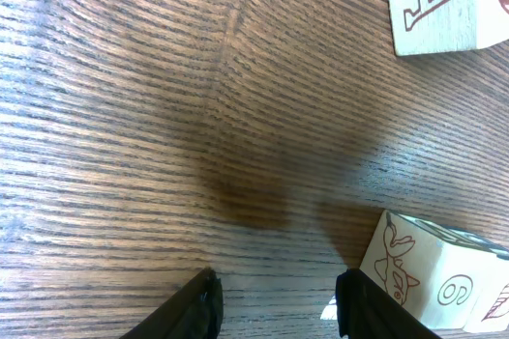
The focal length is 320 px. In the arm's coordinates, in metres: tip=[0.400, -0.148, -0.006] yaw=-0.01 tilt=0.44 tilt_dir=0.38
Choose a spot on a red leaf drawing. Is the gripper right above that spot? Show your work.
Red leaf drawing: pixel (497, 312)
Where the gripper would land: (265, 265)
Offset right in the picture: about 0.082 m
Offset up in the picture: about -0.024 m
Picture right, in the arm's axes = (cos(yaw), sin(yaw)) = (cos(-0.01), sin(-0.01)) = (1.000, -0.010)
Picture up, in the arm's axes = (-sin(yaw), cos(yaw)) = (0.010, 1.000)
Move = offset right * picture right + offset up * picture up = 0.082 * (1.000, -0.010) + (-0.024) * (0.010, 1.000) = (0.082, -0.025) m
Goal = tip + move = (0.400, -0.148) + (0.082, -0.025) = (0.482, -0.173) m
Length of the move = sqrt(0.082^2 + (-0.025)^2) = 0.086 m
Lined up (within 0.02 m)? 0.086 >= 0.02, so no
